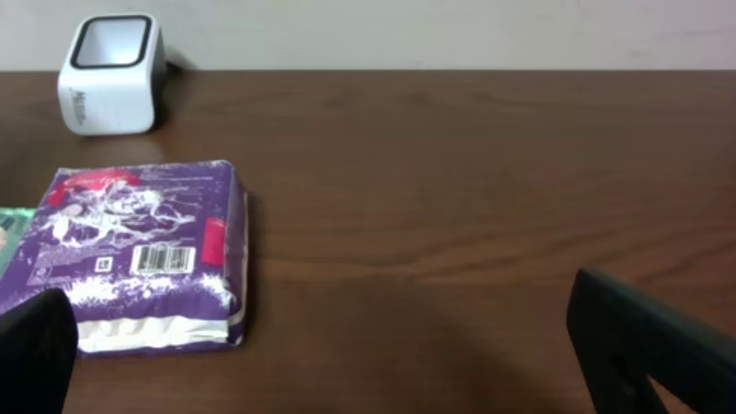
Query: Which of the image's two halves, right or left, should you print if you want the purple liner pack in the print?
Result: left
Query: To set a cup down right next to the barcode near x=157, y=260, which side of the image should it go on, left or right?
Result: left
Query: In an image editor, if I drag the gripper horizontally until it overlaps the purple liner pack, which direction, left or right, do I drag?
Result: left
